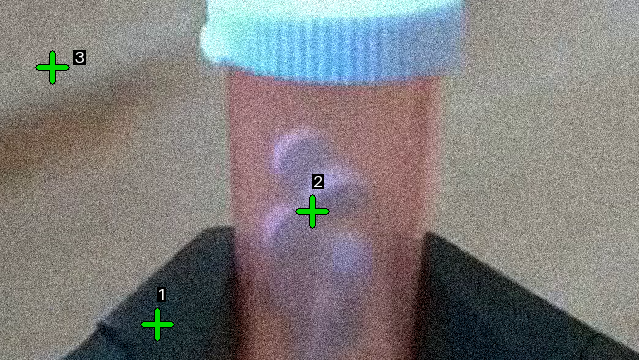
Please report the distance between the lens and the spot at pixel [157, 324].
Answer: It's roughly 3.0 in from the lens.
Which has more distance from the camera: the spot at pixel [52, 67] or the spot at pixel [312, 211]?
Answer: Probably the spot at pixel [52, 67].
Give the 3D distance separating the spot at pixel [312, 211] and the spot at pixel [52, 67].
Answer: Roughly 4.3 in in a straight line.
